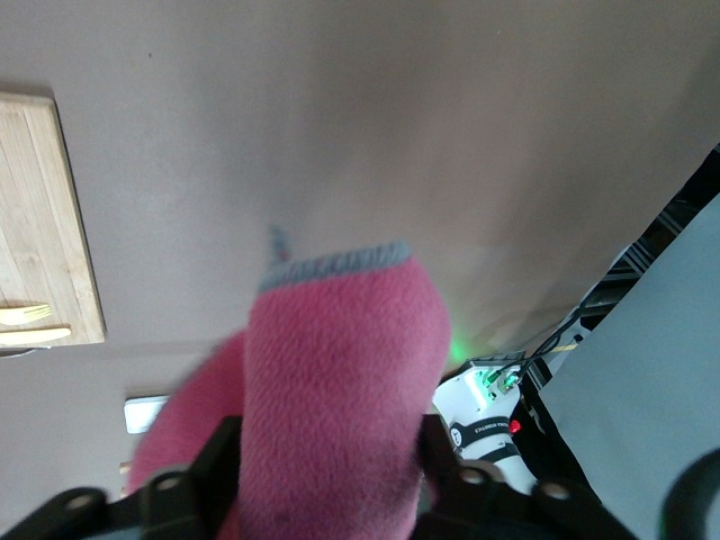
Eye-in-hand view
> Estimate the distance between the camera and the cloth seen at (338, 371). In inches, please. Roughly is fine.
Approximately 5 inches.
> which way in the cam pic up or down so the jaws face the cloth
Looks like up.
